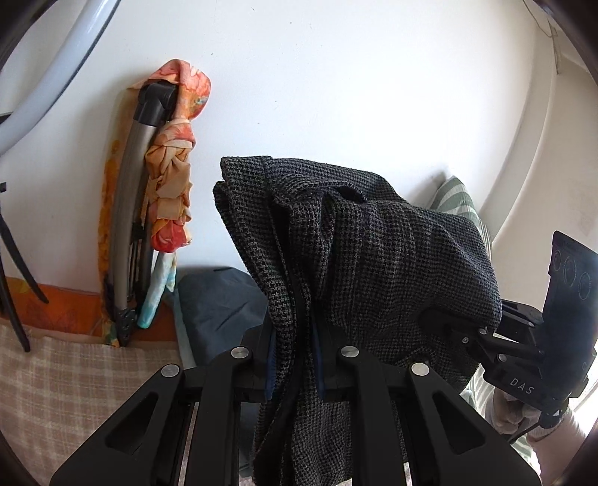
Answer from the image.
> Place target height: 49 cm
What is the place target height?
49 cm
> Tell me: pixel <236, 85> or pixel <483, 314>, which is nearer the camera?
pixel <483, 314>
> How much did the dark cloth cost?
The photo can't show what the dark cloth cost.
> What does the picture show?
A black gripper holds up a dark textured cloth, with another black device at the right, a checked cover at the lower left and a white wall behind.
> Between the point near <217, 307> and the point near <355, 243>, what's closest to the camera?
point near <355, 243>
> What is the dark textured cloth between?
The dark textured cloth is between the black gripper's jaws.
